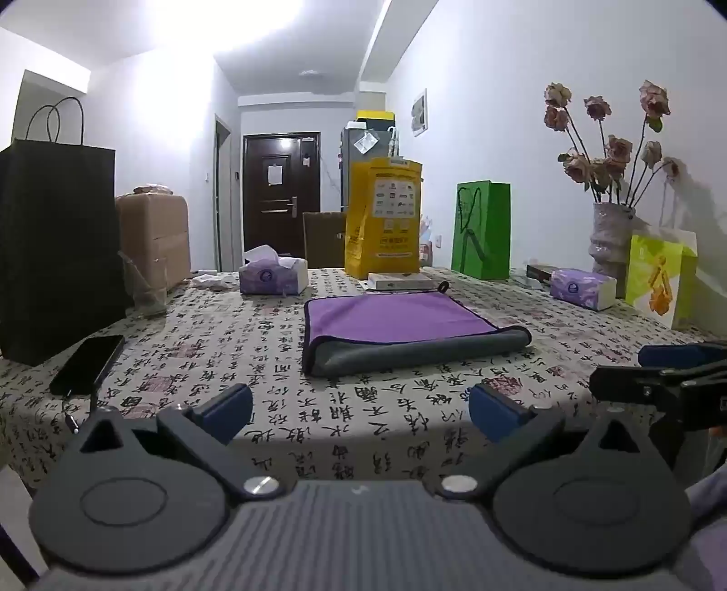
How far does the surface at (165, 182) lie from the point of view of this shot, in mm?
2602 mm
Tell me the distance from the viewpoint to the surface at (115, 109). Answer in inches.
90.0 in
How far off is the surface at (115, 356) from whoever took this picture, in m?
0.368 m
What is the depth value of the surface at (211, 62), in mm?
2754 mm
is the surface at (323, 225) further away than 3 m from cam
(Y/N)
N
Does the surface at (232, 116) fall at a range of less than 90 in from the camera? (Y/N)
N
